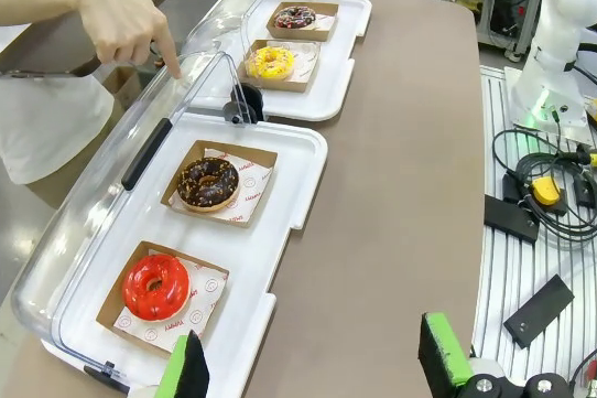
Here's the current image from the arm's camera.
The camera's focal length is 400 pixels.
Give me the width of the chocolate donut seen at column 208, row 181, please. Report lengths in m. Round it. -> My estimate is 0.09 m.
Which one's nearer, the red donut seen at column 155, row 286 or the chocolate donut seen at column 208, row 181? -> Going with the red donut.
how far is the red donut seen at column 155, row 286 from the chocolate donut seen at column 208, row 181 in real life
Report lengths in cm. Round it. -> About 17 cm, straight-line.
